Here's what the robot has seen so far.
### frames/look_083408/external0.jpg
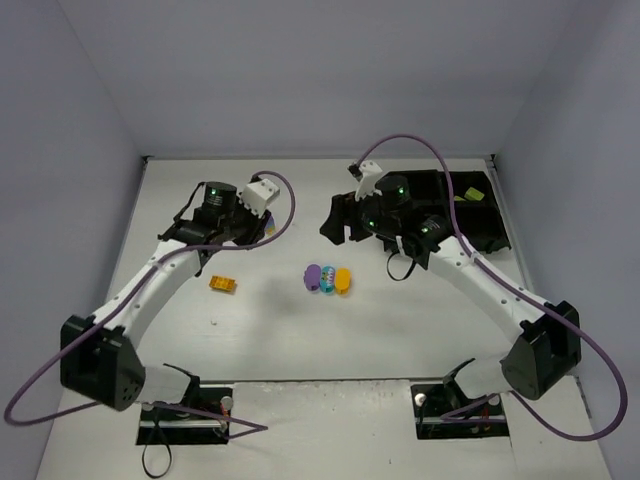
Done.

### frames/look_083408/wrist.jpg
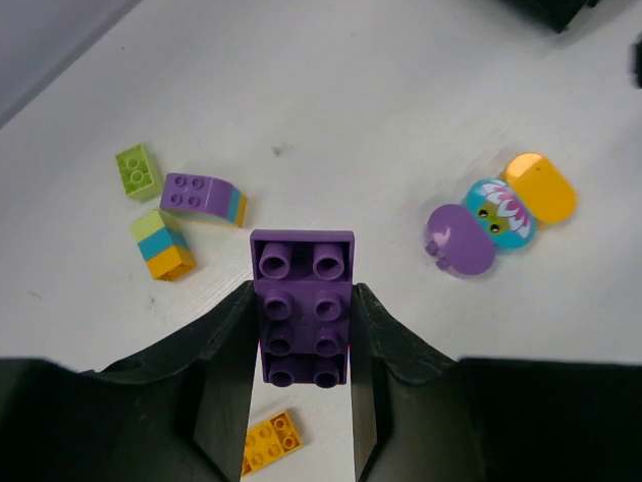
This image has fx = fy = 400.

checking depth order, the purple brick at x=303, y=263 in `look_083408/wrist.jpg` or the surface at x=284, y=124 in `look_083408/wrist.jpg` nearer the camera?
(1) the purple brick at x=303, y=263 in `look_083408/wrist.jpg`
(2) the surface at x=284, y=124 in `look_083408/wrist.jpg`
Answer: (1) the purple brick at x=303, y=263 in `look_083408/wrist.jpg`
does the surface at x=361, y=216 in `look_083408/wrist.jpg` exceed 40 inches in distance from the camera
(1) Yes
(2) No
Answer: (2) No
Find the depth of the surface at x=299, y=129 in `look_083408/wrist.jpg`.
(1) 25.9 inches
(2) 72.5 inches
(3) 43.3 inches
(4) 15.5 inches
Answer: (4) 15.5 inches
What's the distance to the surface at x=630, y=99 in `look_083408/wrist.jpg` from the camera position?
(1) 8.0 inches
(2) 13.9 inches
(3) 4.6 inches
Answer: (2) 13.9 inches
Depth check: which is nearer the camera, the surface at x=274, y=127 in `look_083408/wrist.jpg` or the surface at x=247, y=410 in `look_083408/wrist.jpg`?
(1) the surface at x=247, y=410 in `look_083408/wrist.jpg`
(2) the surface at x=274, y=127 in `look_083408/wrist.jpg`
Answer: (1) the surface at x=247, y=410 in `look_083408/wrist.jpg`
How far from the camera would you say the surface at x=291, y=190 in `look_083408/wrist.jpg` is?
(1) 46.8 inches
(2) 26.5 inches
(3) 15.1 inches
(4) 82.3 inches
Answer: (3) 15.1 inches
